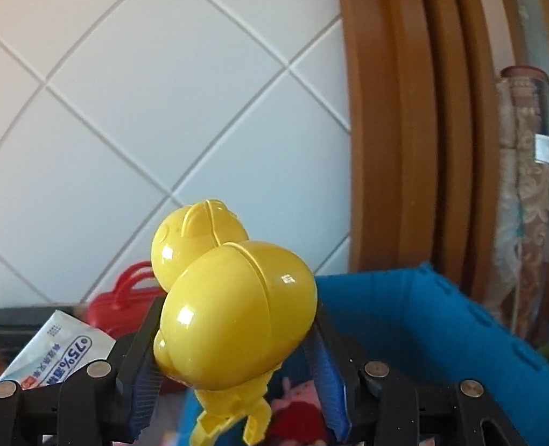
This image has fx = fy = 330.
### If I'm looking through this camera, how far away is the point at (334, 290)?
59.6 centimetres.

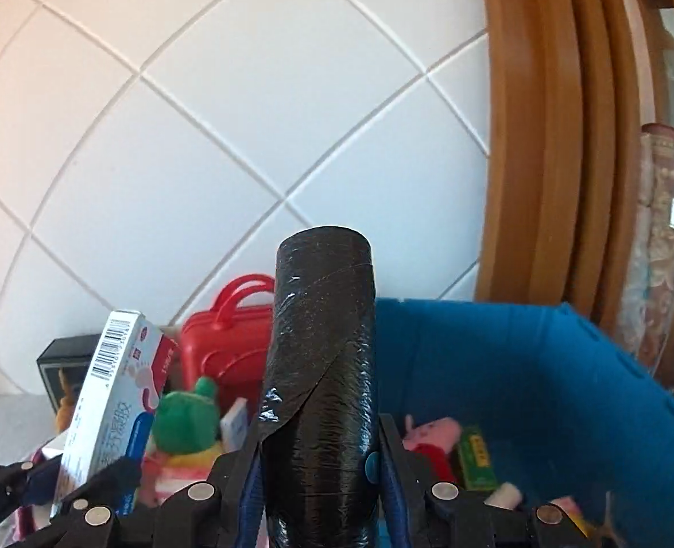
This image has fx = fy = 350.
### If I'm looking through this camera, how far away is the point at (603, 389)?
38.1 centimetres.

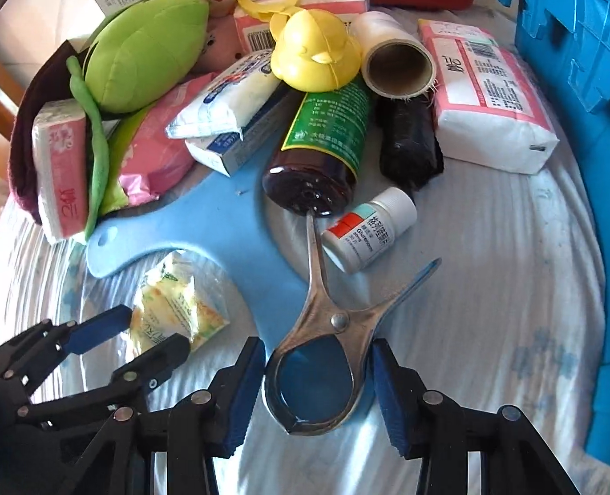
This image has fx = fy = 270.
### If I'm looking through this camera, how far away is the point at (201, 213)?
18.2 centimetres.

